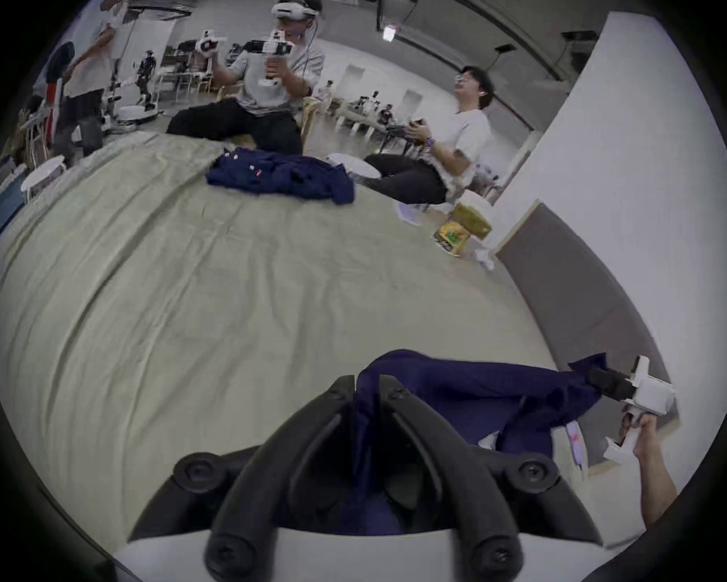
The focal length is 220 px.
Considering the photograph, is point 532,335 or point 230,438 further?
point 532,335

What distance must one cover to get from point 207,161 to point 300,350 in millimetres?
685

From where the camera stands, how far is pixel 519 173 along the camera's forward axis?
1121 millimetres

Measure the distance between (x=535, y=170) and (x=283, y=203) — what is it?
1437mm

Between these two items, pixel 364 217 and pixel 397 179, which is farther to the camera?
pixel 397 179

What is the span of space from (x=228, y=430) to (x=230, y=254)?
0.941ft

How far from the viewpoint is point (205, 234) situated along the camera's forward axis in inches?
13.92

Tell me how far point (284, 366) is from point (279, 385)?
28mm

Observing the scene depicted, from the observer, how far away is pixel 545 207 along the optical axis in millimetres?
784

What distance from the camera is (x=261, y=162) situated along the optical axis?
0.507 m

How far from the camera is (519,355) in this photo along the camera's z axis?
0.535m

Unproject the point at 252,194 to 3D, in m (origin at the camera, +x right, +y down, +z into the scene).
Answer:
(-0.285, -0.244, 0.498)

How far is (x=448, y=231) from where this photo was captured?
2.383 feet

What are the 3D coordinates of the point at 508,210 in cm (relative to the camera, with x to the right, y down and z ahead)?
(92.3, -51.4, 118.2)

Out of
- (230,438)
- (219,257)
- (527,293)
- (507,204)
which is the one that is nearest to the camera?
(230,438)

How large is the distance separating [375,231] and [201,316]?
491 millimetres

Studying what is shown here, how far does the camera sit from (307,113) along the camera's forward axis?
90.5 cm

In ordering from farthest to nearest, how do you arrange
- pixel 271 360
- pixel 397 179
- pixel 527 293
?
pixel 397 179
pixel 527 293
pixel 271 360

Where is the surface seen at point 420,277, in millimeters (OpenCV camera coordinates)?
(144, -35, 559)

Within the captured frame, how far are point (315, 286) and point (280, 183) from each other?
329 millimetres

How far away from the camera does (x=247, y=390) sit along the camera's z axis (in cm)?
23.4

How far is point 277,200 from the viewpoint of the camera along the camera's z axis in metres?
0.524

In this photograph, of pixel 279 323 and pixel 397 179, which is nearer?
pixel 279 323
